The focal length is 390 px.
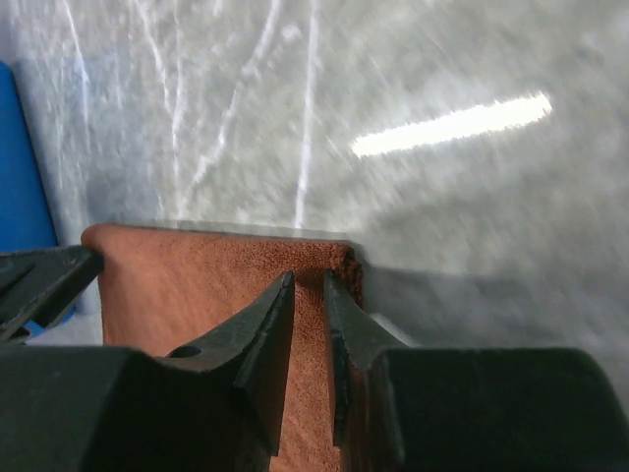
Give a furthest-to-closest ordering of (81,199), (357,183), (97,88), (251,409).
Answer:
(81,199), (97,88), (357,183), (251,409)

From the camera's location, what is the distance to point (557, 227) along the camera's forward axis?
9.8 cm

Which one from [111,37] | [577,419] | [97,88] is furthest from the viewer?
[97,88]

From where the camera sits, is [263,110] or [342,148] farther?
[263,110]

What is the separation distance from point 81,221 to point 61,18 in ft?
0.61

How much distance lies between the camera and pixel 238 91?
0.571ft

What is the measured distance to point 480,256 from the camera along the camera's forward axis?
113 mm

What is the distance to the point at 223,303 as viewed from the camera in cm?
20.8

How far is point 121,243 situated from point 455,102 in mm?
272

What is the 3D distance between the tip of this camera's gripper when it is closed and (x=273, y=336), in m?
0.06

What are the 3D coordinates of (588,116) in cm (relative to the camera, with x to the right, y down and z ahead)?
(6.2, -2.7, 8.8)

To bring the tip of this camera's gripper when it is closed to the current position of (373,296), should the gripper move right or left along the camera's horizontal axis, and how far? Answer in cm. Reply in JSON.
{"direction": "right", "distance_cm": 2.5}

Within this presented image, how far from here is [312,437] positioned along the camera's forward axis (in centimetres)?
17.5

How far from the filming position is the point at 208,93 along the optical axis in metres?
0.19

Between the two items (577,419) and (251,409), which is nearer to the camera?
(577,419)

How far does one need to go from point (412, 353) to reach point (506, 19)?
9.7cm

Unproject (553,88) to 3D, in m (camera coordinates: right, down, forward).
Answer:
(0.056, -0.035, 0.092)

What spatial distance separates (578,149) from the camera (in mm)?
91

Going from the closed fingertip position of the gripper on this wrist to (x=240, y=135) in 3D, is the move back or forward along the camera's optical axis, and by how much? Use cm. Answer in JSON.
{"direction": "forward", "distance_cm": 3.1}

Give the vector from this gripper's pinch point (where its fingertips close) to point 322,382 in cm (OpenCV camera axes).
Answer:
(0.6, 4.5, 1.5)

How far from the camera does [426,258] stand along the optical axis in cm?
12.6

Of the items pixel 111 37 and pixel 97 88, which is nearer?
pixel 111 37

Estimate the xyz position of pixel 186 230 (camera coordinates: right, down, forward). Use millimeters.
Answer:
(-83, -2, 237)

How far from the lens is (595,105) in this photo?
8.7 cm

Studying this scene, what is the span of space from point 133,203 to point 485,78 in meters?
0.26

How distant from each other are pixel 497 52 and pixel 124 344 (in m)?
0.35
